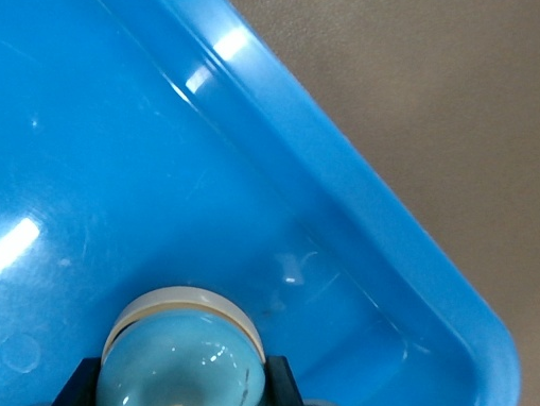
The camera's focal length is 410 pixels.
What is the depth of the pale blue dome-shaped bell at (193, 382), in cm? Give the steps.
True size: about 5.2 cm
Edges: (98, 382), (265, 382)
Size in the image = 265 - 98 = 167 px
Depth = focal length * true size / size in the image = 410 * 5.2 / 167 = 12.8 cm
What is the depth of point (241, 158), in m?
0.15
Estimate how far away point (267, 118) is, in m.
0.12
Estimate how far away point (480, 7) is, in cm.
14.4
